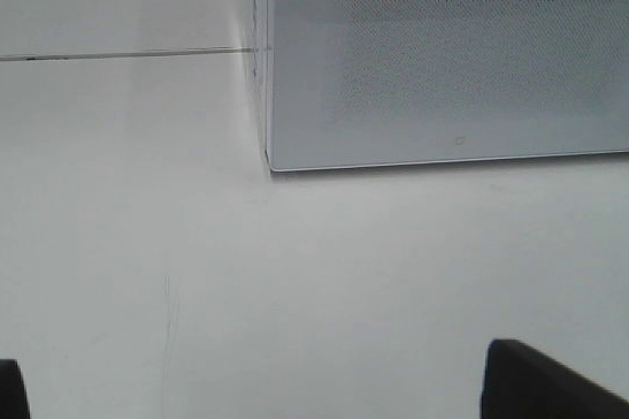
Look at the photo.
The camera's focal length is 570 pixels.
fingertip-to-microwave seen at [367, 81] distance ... 41 cm
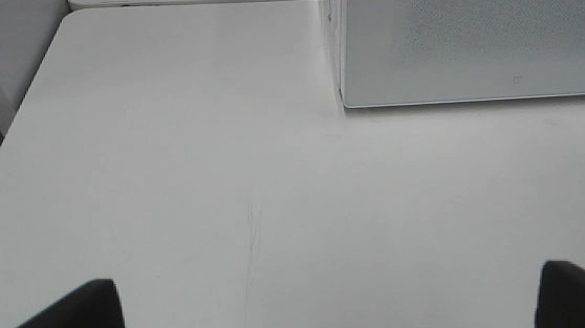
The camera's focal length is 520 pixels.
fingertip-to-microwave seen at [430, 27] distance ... 40 cm
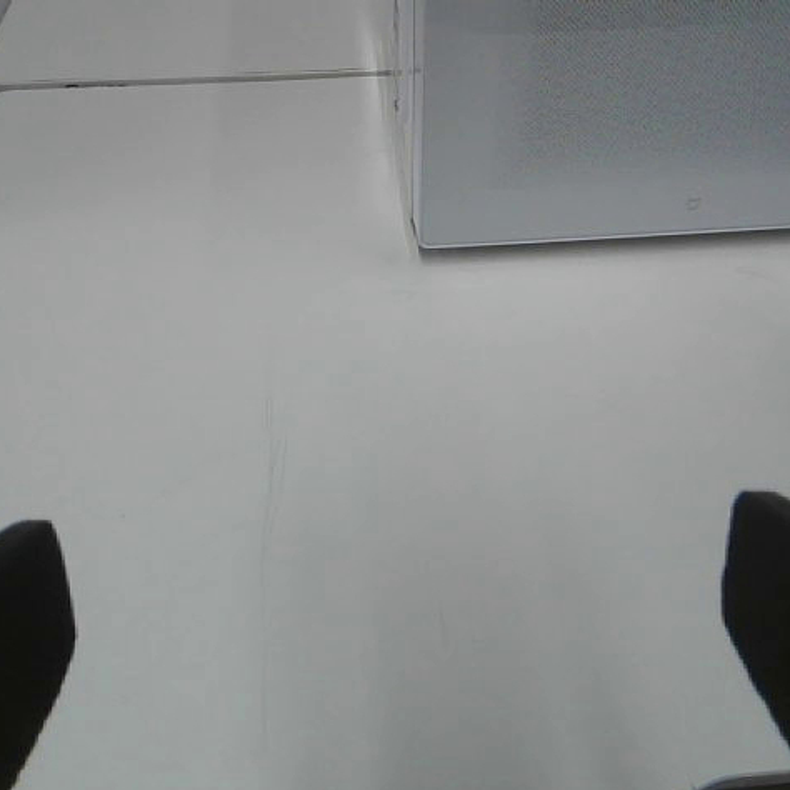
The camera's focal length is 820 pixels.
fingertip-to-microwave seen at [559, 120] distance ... 40 cm
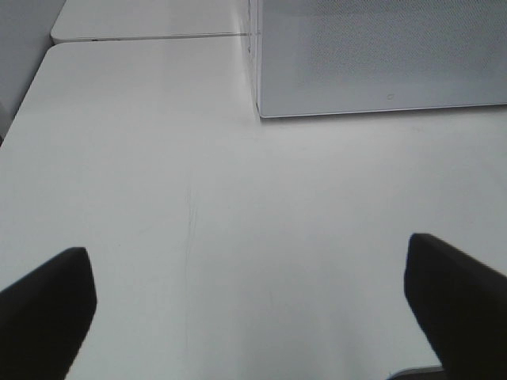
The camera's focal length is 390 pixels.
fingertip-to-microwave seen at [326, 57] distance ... 40 cm
